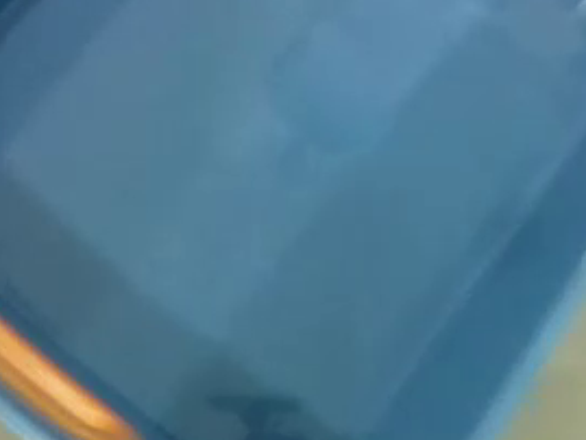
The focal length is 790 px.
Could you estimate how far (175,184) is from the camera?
10.07 inches

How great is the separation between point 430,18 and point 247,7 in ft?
0.213

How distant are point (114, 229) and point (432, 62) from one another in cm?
12.2

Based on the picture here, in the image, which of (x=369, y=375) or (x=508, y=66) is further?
(x=508, y=66)

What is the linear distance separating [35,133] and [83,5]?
49 millimetres

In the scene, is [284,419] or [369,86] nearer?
[284,419]

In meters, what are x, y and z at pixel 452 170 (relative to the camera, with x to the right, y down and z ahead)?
(0.053, -0.017, 0.262)

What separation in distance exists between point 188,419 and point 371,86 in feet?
0.411

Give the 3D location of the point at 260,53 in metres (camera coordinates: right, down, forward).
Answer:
(-0.012, -0.057, 0.269)

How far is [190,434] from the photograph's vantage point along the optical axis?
0.236 meters

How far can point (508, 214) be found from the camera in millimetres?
259

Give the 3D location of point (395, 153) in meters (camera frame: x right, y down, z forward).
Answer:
(0.034, -0.022, 0.262)

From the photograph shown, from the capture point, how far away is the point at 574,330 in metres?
0.253

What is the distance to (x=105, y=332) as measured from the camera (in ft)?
0.790

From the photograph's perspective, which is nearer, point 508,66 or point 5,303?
point 5,303

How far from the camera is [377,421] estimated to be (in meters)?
0.238

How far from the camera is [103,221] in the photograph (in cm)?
25.2

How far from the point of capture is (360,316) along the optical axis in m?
0.245

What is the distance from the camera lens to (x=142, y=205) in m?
0.254

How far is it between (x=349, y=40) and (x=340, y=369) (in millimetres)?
113

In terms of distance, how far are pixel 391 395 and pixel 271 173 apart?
81 mm
